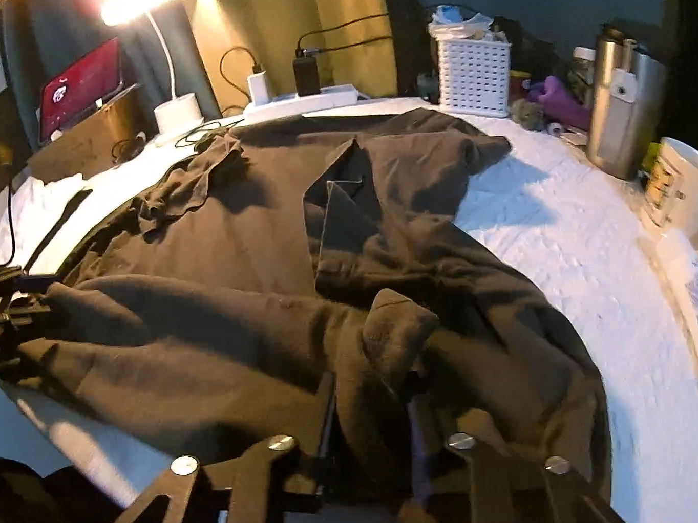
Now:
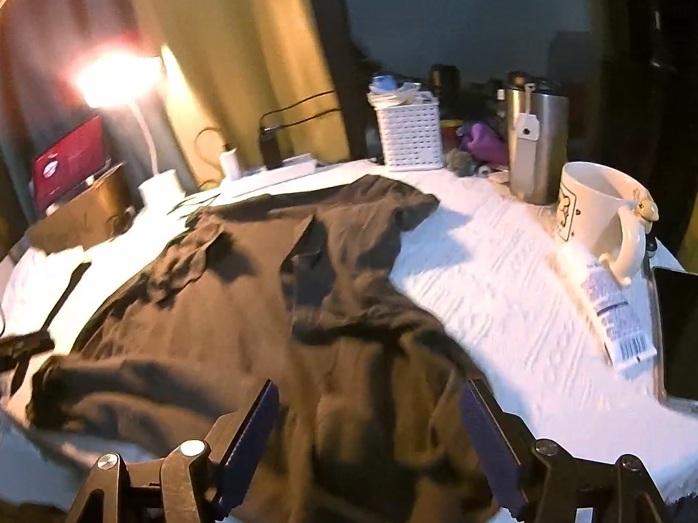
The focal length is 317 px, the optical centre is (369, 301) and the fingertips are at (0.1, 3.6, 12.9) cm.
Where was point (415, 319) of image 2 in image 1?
[511, 285]
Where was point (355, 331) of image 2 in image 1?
[410, 289]
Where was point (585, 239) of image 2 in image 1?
[684, 230]
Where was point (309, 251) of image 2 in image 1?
[346, 179]
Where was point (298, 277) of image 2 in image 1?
[330, 210]
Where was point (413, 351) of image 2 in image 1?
[511, 331]
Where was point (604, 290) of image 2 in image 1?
out of view
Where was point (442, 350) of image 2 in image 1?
[553, 337]
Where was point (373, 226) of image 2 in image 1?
[434, 159]
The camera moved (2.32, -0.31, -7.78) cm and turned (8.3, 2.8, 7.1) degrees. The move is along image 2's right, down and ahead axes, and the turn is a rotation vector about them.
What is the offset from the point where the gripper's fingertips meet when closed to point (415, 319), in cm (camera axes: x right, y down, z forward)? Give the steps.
In image 1: (511, 285)
Lens distortion: too large to triangulate
Depth ≈ 21.7 cm
Right of the camera = (x − centre x) × depth ÷ focal length = (415 − 369) × 21.7 ÷ 317 = 3.1 cm
Down from the camera = (y − centre y) × depth ÷ focal length = (319 − 301) × 21.7 ÷ 317 = 1.2 cm
From the fingertips = (right, down, depth) − fingertips = (3.1, 1.2, 21.7) − (0.1, 3.6, 12.9) = (3.0, -2.4, 8.8) cm
Would closing now pinch that exact spot? no
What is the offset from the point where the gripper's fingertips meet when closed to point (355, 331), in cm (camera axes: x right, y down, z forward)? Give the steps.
In image 1: (410, 289)
Lens distortion: small
With the camera's turn undone = (410, 289) rotated by (-8.3, -2.8, -7.1) degrees = (396, 331)
Parallax in x = 396 − 355 = 41 px
Pixels from centre = 396 − 369 = 27 px
Depth = (focal length × move right − pixels from centre × move ahead) ÷ parallax = (317 × 2.32 − 27 × (-7.78)) ÷ 41 = (735.44 − (-210.06)) ÷ 41 = 945.5 ÷ 41 = 23.1 cm
Right of the camera = (x − centre x) × depth ÷ focal length = (355 − 369) × 23.1 ÷ 317 = -1.0 cm
Down from the camera = (y − centre y) × depth ÷ focal length = (331 − 301) × 23.1 ÷ 317 = 2.2 cm
From the fingertips = (right, down, depth) − fingertips = (-1.0, 2.2, 23.1) − (0.1, 3.6, 12.9) = (-1.1, -1.4, 10.2) cm
Would closing now pinch that exact spot? no
